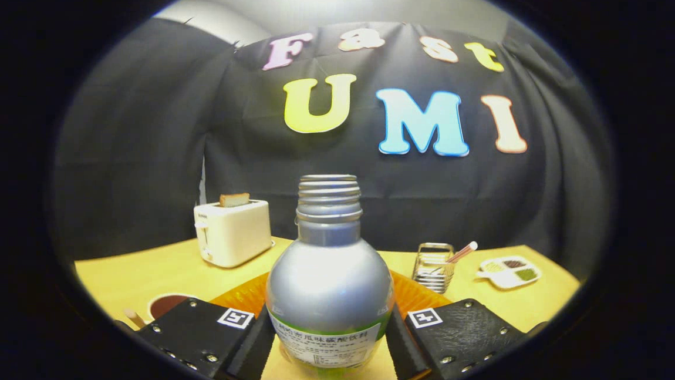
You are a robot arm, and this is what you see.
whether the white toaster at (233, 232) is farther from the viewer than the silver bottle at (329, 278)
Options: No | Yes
Yes
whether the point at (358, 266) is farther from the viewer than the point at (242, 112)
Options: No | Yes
No
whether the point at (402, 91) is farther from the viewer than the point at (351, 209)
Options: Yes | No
Yes
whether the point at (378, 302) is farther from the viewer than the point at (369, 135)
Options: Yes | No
No
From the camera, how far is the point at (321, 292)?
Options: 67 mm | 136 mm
67 mm
